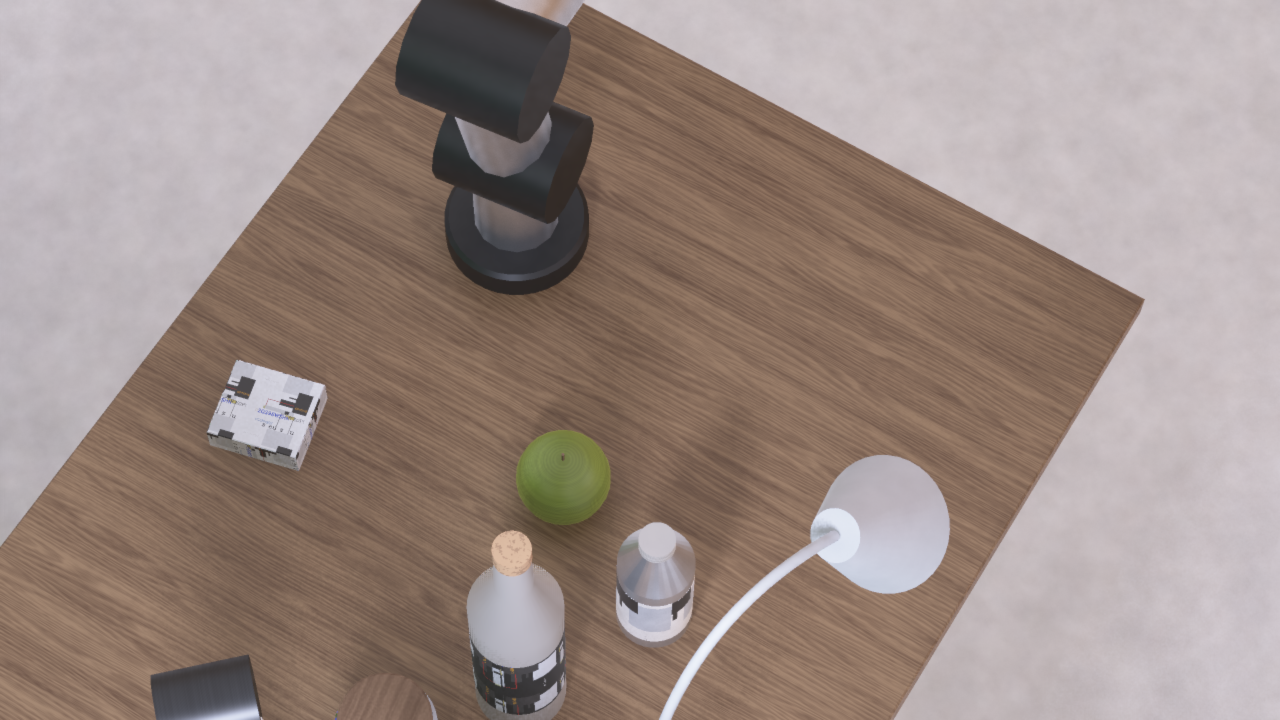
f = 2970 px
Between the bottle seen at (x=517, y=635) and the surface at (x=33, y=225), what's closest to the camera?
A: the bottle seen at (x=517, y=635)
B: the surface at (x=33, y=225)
A
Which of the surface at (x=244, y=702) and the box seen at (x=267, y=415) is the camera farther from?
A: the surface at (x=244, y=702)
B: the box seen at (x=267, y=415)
B
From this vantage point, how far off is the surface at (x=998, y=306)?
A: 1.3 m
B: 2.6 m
B
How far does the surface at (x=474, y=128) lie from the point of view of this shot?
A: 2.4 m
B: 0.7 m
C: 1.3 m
A
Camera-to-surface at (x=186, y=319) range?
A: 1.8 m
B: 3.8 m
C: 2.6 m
C
